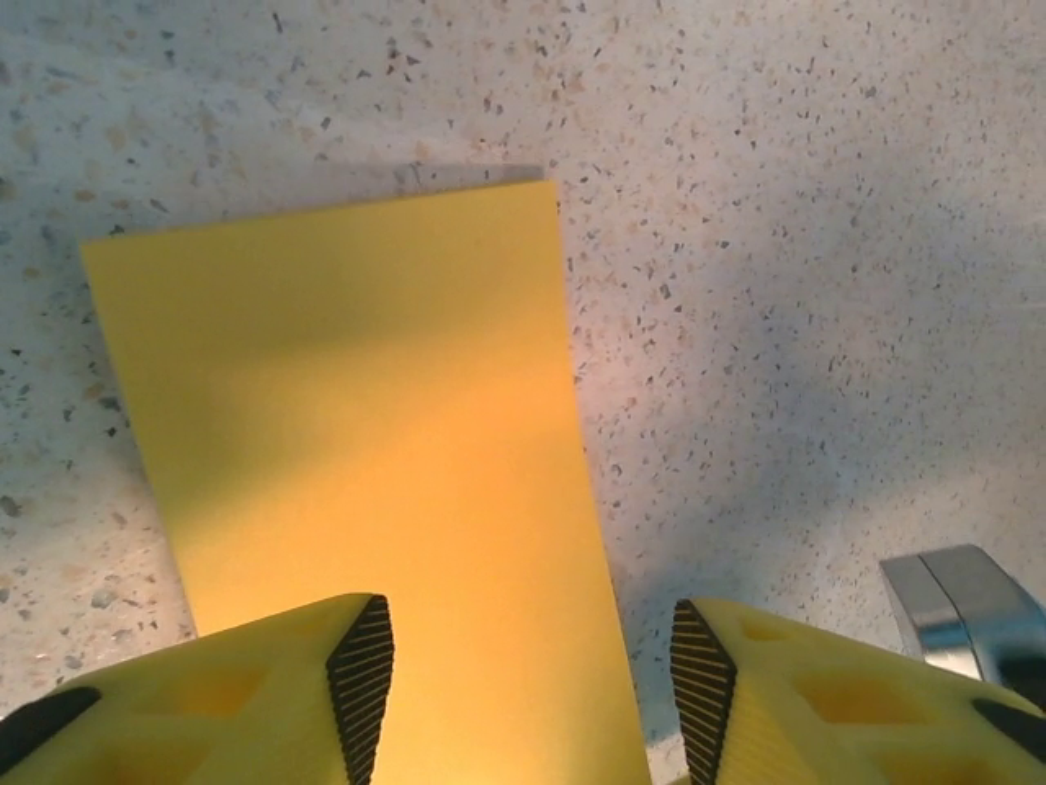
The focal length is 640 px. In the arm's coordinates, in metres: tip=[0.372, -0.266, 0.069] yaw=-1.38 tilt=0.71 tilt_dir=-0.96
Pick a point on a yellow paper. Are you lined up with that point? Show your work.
Yellow paper: at (360, 458)
Where the gripper would land if lowered vertically: (371, 508)
Error right in the picture ≈ -0.002 m
Error up in the picture ≈ 0.012 m
Picture right, in the arm's axes = (cos(yaw), sin(yaw)) = (cos(-1.38), sin(-1.38)) = (0.190, -0.982)
Picture up, in the arm's axes = (-sin(yaw), cos(yaw)) = (0.982, 0.190)
Move = error right · picture right + error up · picture up = -0.002 · (0.190, -0.982) + 0.012 · (0.982, 0.190) = (0.011, 0.004) m
New position = tip + move = (0.372, -0.266) + (0.011, 0.004) = (0.383, -0.262) m
Length of the move = √(0.011² + 0.004²) = 0.012 m
Lined up (within 0.02 m)? 0.012 < 0.02, so yes
